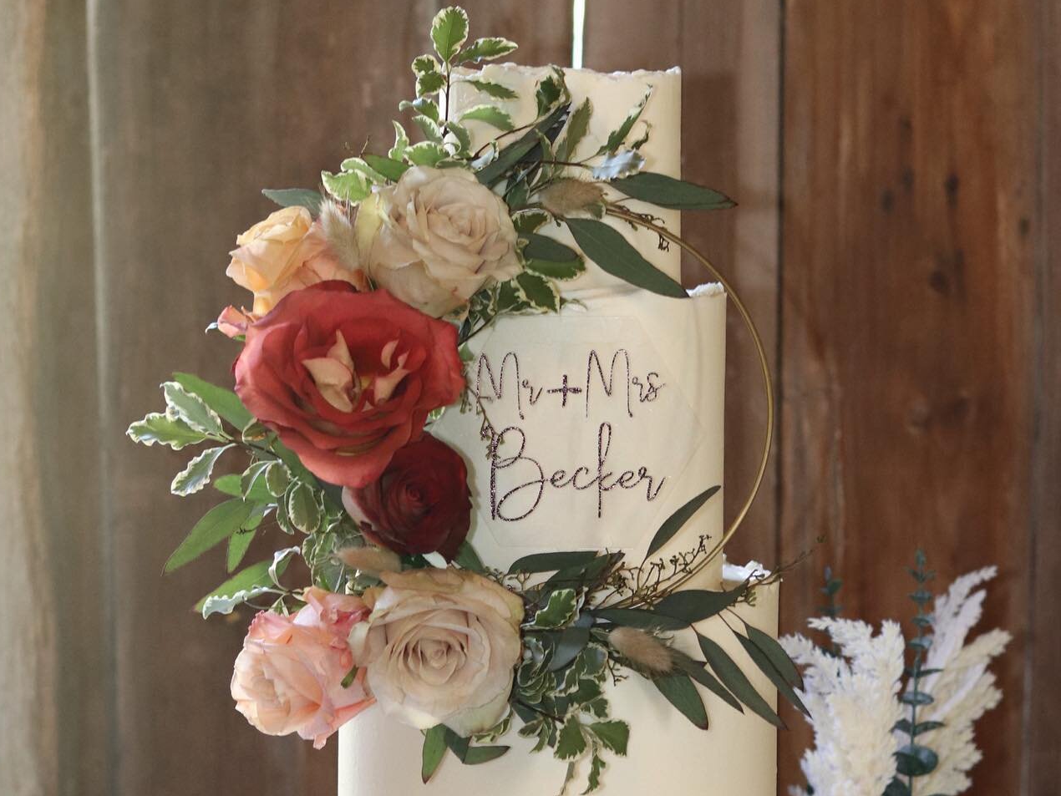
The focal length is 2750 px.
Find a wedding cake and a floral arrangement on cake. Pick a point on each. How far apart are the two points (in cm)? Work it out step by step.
Wedding cake: at (499, 514), depth ~ 129.4 cm
Floral arrangement on cake: at (407, 489), depth ~ 124.1 cm
Gap across the image ~ 4.3 cm
Depth gap = 129.4 - 124.1 = 5.3 cm
Straight-line distance = sqrt(gap across the image**2 + depth gap**2) = sqrt(4.3**2 + 5.3**2) = 6.8 cm
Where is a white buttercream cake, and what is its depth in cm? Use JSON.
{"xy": [585, 486], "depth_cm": 128.8}
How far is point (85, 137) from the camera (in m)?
1.846
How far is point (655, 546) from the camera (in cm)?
128.7
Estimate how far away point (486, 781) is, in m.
1.287
